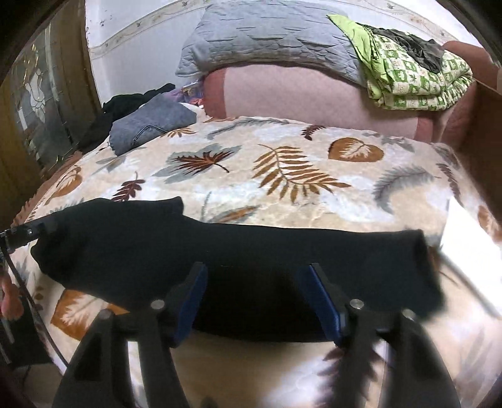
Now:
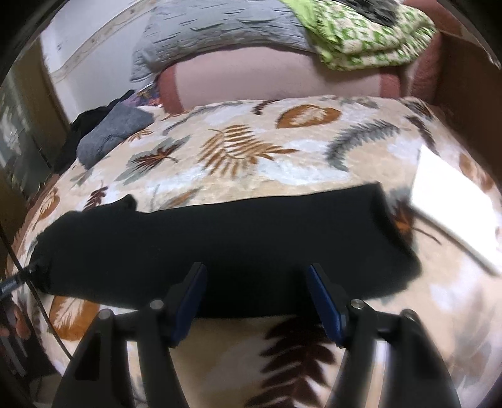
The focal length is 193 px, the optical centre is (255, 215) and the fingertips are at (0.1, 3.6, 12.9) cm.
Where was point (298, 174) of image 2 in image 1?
[352, 210]
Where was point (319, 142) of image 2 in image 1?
[367, 180]
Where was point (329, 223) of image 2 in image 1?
[383, 261]
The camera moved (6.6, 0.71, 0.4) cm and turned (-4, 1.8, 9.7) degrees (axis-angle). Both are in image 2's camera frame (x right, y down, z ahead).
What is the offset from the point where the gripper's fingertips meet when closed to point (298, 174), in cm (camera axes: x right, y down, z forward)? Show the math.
In image 1: (352, 210)
Lens distortion: too large to triangulate
Depth by eye ≈ 23.8 cm
Right of the camera ≈ 5.5 cm
Down from the camera ≈ -5.3 cm
Offset = (right, down, depth) - fingertips = (5.5, -5.3, 23.8) - (0.1, 3.6, 12.9) = (5.4, -8.9, 10.9) cm
If I closed now, would that point be between the fingertips? no
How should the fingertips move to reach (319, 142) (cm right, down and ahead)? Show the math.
In image 1: (367, 180)
Lens distortion: too large to triangulate
Depth by eye ≈ 28.2 cm
Right of the camera ≈ 10.3 cm
Down from the camera ≈ -11.7 cm
Offset = (right, down, depth) - fingertips = (10.3, -11.7, 28.2) - (0.1, 3.6, 12.9) = (10.2, -15.3, 15.3) cm
If I closed now, would that point be between the fingertips? no
